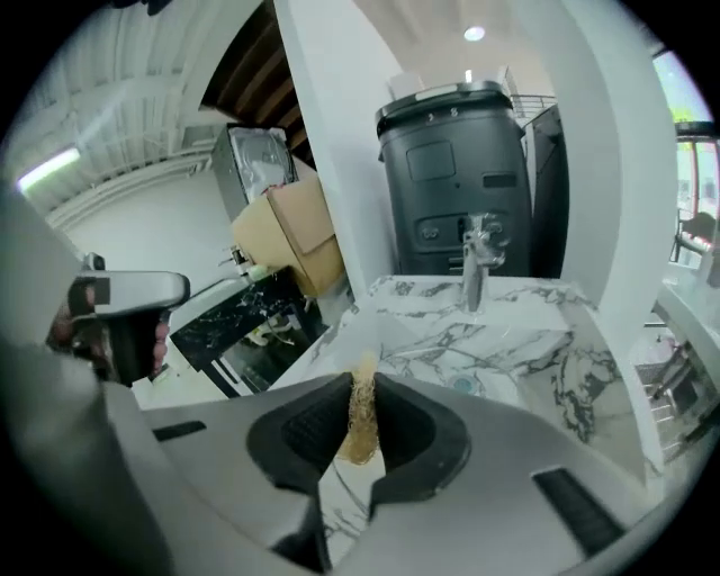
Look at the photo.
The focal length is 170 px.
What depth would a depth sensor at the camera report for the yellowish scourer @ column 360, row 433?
9.5 cm.
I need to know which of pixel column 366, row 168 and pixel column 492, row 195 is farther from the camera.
Pixel column 366, row 168.
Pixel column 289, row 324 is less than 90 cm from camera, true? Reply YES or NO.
NO.
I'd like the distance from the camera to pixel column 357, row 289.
84.5 cm.
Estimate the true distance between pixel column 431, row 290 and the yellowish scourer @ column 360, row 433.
32.3 cm.
